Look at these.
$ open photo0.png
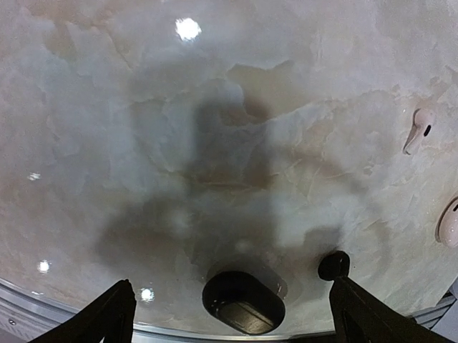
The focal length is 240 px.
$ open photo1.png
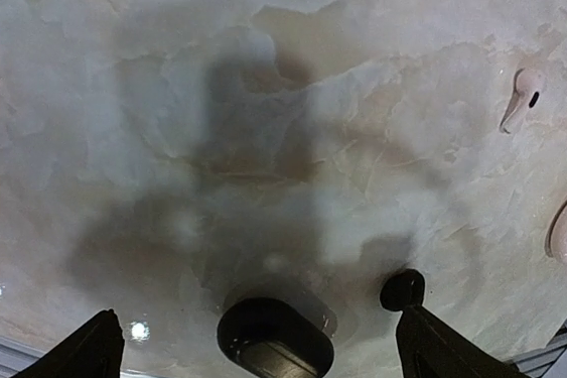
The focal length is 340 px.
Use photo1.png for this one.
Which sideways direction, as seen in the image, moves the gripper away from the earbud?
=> left
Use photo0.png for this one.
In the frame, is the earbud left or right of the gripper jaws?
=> right
